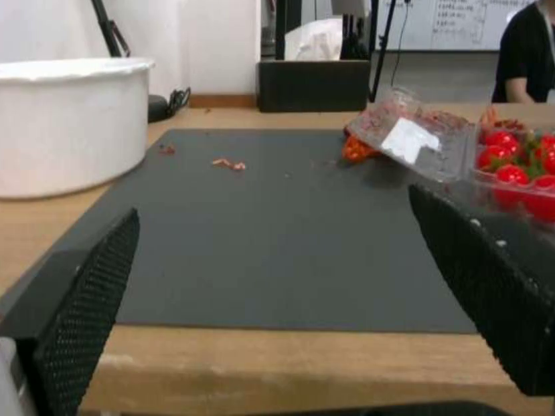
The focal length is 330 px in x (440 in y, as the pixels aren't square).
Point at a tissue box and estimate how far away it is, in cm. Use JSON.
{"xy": [288, 85], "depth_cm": 66.0}
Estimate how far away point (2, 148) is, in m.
0.300
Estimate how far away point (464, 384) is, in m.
0.150
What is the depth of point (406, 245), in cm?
24.4
